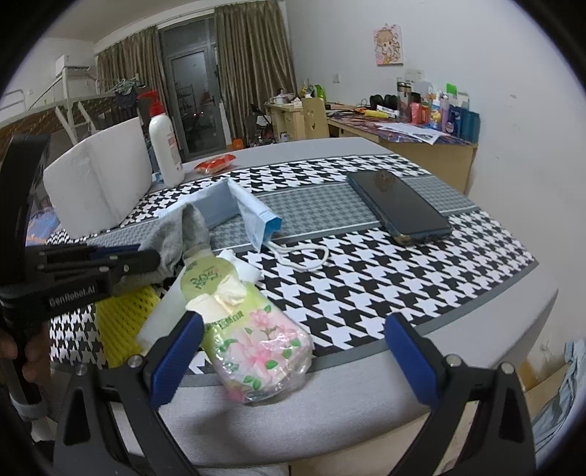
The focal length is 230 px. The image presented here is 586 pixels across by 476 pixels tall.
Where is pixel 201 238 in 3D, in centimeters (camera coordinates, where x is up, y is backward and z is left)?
(1.0, -20.2, 8.7)

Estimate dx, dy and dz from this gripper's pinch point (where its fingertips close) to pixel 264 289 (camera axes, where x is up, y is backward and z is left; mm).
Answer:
(5, -45, 24)

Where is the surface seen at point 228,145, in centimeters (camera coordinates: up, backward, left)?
(182.9, -352.8, 113.3)

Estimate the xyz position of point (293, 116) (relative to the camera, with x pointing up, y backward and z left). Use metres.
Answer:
(1.074, -1.592, 0.001)

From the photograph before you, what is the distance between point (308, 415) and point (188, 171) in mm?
496

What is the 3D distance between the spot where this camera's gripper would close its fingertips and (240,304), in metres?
0.03

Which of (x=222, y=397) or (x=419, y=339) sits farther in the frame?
(x=222, y=397)

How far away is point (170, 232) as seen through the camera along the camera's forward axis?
17.3cm

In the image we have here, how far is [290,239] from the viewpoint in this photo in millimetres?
220

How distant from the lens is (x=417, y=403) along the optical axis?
0.306 ft

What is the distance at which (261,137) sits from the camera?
274.4cm

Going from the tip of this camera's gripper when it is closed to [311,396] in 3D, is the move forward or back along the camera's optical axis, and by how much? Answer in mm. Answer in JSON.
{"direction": "back", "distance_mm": 21}

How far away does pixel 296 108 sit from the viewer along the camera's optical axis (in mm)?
1571

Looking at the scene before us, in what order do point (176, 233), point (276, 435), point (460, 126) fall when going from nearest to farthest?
point (276, 435)
point (176, 233)
point (460, 126)

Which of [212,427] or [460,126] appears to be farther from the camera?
[460,126]

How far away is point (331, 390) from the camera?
0.361 ft

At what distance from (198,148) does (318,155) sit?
387.9 cm

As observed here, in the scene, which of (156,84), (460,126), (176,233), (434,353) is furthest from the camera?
(156,84)

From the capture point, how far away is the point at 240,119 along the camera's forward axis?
10.373 ft

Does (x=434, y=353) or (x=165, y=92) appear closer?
(x=434, y=353)

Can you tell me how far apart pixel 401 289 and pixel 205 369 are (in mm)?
154

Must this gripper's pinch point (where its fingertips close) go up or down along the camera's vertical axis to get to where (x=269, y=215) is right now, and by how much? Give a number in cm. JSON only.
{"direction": "up", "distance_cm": 6.7}

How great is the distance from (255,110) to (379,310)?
3.30 m

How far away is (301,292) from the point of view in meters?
0.17

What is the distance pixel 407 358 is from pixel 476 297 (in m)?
0.12

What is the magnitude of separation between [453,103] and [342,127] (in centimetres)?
58.5

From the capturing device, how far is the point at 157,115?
0.30 metres
